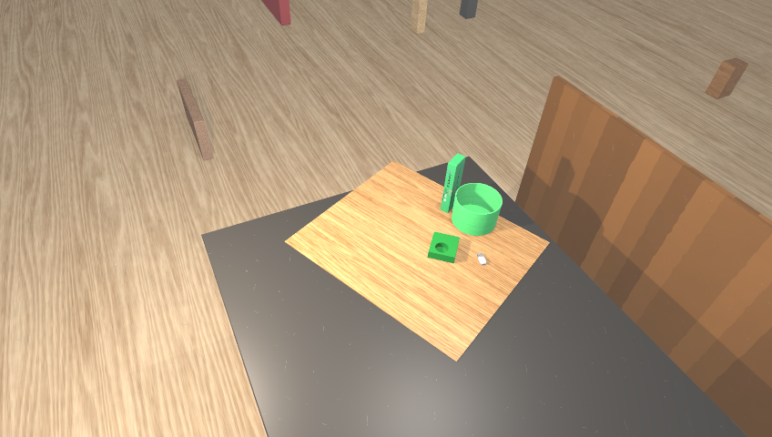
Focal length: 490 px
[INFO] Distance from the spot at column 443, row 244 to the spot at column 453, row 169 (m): 0.173
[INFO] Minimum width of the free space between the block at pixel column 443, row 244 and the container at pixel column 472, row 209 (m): 0.037
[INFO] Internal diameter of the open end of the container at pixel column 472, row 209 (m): 0.106
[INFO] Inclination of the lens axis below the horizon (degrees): 44
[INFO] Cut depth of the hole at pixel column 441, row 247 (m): 0.014
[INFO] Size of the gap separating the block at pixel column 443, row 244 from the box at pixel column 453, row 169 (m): 0.091
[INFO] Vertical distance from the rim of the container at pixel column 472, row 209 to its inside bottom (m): 0.069
